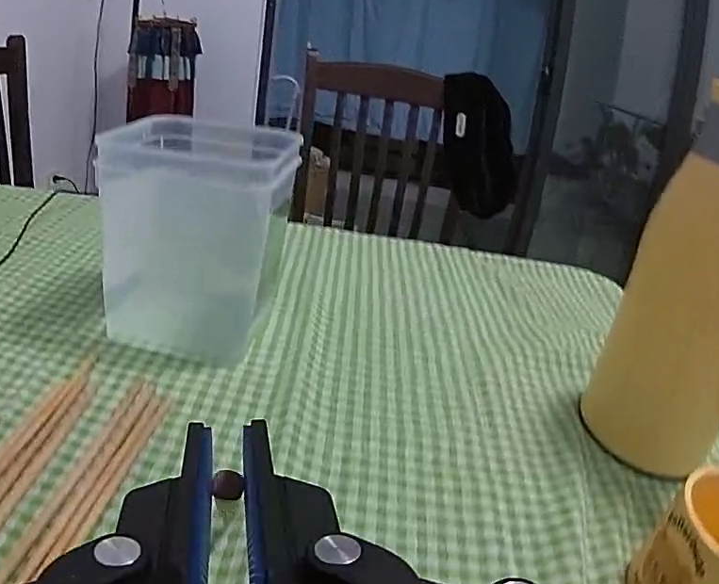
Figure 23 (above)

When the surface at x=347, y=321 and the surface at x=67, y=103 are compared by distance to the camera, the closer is the surface at x=347, y=321.
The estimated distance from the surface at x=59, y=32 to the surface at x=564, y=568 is 1.85 m.
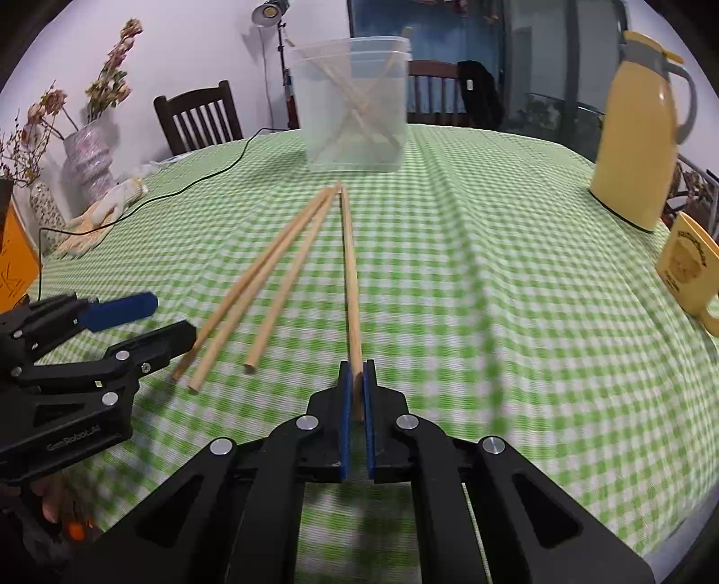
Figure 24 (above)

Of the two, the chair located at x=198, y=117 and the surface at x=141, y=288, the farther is the chair located at x=198, y=117.
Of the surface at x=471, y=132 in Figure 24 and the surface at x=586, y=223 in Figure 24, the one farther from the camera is the surface at x=471, y=132 in Figure 24.
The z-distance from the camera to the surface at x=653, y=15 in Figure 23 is 1.91 m.
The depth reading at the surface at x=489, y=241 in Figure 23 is 2.46 m.
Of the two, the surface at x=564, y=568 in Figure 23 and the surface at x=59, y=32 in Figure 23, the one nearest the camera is the surface at x=564, y=568 in Figure 23.
